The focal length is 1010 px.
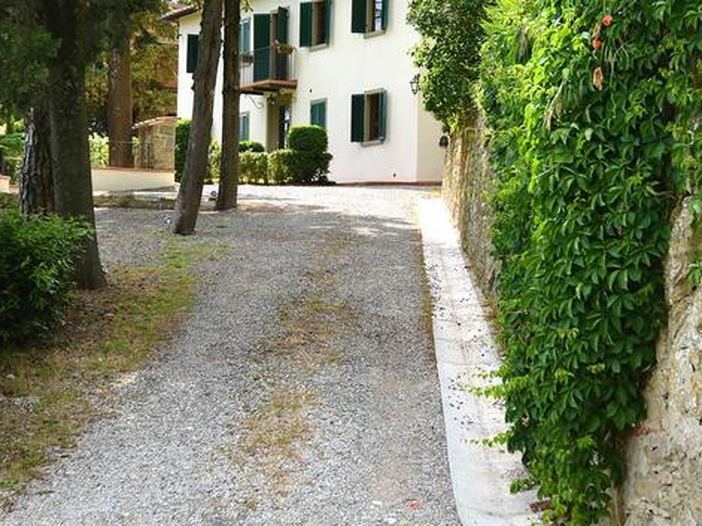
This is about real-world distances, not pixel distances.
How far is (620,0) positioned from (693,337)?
52.8 inches

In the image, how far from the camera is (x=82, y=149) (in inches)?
417

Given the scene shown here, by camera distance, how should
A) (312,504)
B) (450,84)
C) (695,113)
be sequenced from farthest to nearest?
(450,84)
(312,504)
(695,113)

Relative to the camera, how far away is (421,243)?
14446 mm

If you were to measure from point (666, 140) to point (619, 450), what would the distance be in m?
1.41

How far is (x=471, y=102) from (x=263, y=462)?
7.72 meters

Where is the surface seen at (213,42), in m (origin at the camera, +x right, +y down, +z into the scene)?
(-1.98, -3.19, 14.47)

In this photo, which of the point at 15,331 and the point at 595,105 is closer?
the point at 595,105

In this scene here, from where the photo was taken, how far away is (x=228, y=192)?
17.9m

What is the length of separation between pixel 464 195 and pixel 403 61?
455 inches

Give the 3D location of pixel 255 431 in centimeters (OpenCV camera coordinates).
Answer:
(-68, 120, 726)

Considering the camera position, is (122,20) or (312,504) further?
(122,20)

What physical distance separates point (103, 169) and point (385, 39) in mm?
7987

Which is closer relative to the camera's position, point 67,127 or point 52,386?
point 52,386

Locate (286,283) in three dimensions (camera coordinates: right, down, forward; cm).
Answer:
(-75, 24, 1177)

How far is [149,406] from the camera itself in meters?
7.86

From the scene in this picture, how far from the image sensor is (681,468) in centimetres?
403

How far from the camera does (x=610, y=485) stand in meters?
4.52

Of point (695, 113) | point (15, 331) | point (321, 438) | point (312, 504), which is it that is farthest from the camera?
point (15, 331)

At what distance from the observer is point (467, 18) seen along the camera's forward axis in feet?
43.9

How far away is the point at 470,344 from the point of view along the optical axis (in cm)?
912

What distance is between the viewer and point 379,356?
9126 millimetres

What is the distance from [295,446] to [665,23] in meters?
4.06
